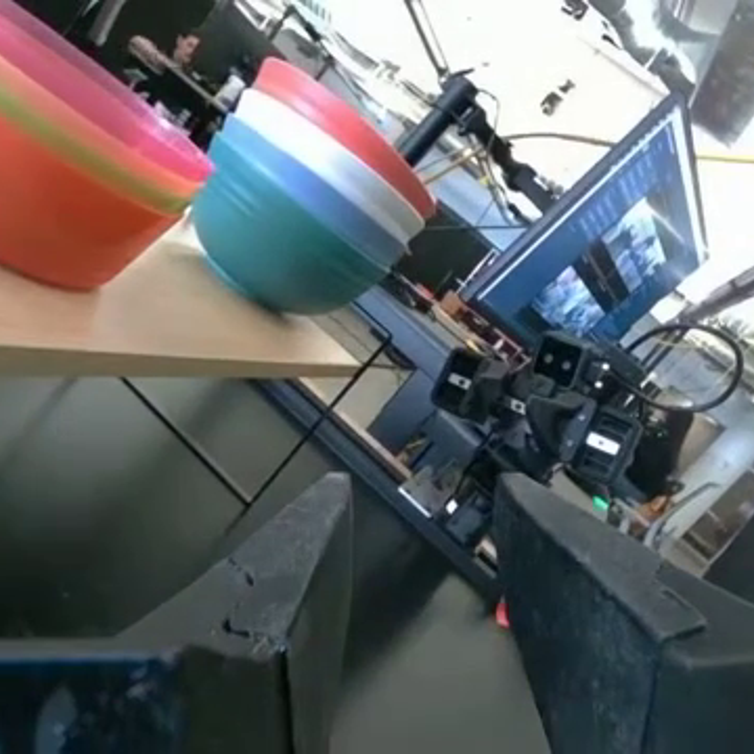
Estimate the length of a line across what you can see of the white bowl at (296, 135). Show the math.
Actual size: about 13.7 cm
Opposite edges: (244, 96), (420, 230)
Size in pixels = sqrt((420 - 244)^2 + (230 - 96)^2) = 221 px
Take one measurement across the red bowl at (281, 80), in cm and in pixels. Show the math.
Actual size: about 13.0 cm
Opposite edges: (262, 65), (430, 196)
Size in pixels = sqrt((430 - 262)^2 + (196 - 65)^2) = 213 px
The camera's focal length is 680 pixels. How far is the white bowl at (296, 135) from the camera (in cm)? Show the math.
Distance = focal length * actual size / size in pixels = 680 * 13.7 / 221 = 42.2 cm
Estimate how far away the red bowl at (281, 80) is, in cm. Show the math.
Distance = focal length * actual size / size in pixels = 680 * 13.0 / 213 = 41.5 cm
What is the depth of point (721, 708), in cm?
5.0
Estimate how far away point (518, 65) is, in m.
3.94
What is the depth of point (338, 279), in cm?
43.7
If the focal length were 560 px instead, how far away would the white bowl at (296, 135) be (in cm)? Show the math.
Distance = focal length * actual size / size in pixels = 560 * 13.7 / 221 = 34.7 cm
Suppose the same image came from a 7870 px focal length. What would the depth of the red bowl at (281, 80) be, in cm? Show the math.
Distance = focal length * actual size / size in pixels = 7870 * 13.0 / 213 = 480.3 cm
